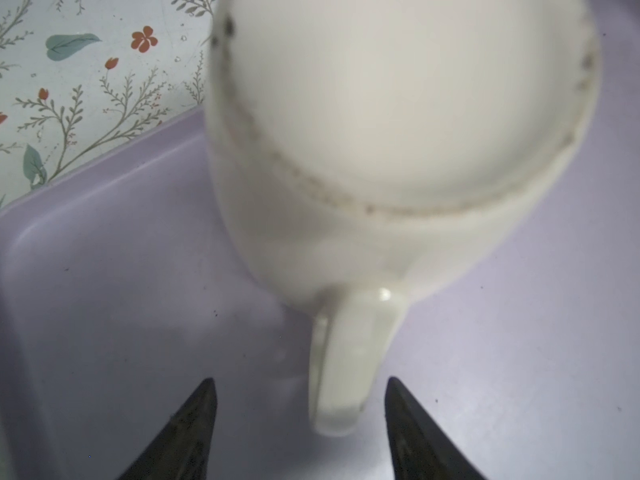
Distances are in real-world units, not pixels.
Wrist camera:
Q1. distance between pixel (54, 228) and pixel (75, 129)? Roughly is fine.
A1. about 6 centimetres

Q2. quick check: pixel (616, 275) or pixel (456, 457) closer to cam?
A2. pixel (456, 457)

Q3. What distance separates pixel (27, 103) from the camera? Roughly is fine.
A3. about 14 centimetres

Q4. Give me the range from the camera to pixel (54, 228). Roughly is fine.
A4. about 13 centimetres

